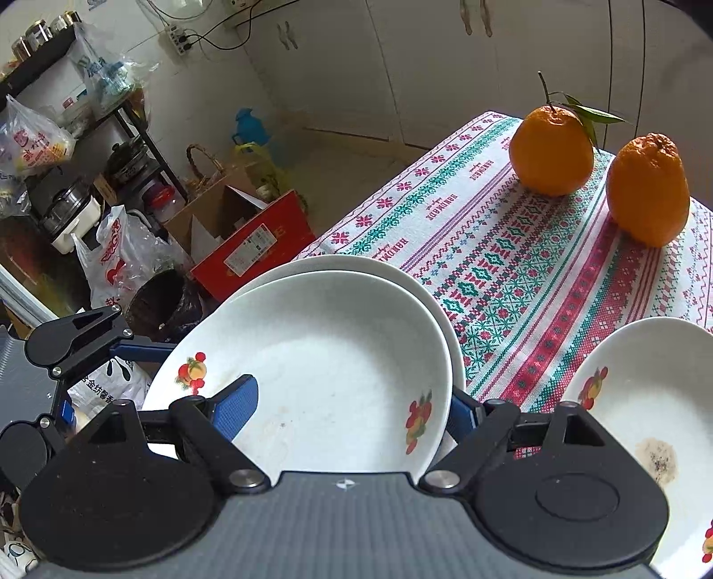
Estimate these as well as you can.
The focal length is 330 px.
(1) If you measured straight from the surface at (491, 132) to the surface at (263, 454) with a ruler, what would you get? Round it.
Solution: 15 inches
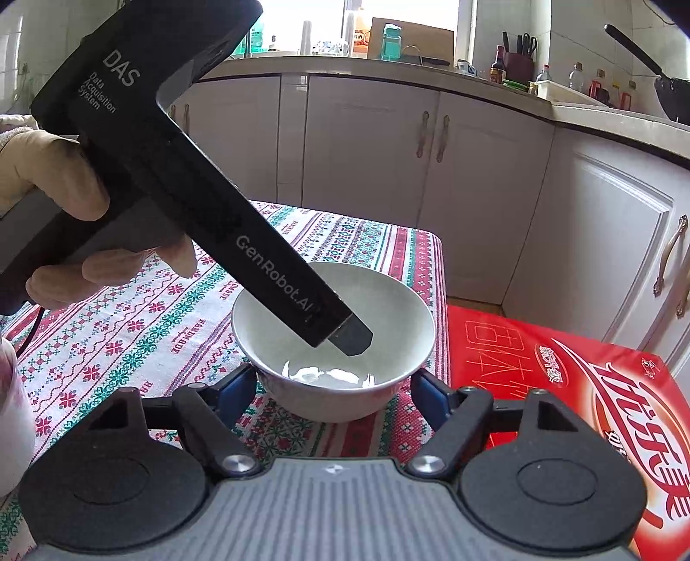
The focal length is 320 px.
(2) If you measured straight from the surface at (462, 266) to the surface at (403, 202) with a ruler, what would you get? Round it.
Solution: 12 inches
